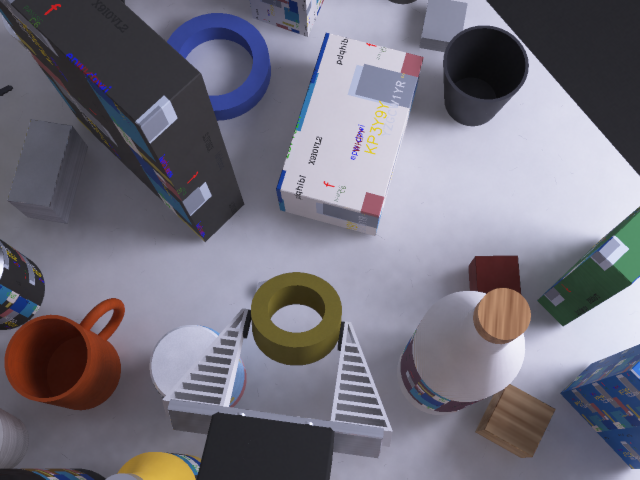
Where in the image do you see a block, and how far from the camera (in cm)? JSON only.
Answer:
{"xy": [442, 23], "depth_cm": 82.8}

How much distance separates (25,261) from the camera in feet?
2.431

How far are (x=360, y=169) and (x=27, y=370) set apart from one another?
0.342 metres

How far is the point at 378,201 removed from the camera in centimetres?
73.2

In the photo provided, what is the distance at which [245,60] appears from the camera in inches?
33.23

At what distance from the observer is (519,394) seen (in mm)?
703

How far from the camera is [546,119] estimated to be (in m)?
0.822

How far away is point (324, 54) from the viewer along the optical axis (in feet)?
2.535

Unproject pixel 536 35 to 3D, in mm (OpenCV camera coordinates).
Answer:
(450, -425, 1696)

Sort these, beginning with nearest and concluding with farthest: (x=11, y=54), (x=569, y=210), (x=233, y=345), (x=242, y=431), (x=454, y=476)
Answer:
(x=242, y=431)
(x=233, y=345)
(x=454, y=476)
(x=569, y=210)
(x=11, y=54)

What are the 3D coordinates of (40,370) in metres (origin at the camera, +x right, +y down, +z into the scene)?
(-0.253, 0.118, 0.739)

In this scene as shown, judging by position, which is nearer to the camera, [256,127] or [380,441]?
[380,441]

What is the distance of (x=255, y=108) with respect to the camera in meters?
0.829

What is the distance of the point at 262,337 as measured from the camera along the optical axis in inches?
17.48

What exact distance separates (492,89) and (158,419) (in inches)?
18.09

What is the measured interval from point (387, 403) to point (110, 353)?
25.5 cm

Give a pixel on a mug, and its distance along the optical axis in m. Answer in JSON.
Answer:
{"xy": [62, 359], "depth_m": 0.759}

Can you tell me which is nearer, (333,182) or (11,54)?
(333,182)

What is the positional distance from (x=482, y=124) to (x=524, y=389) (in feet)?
0.868
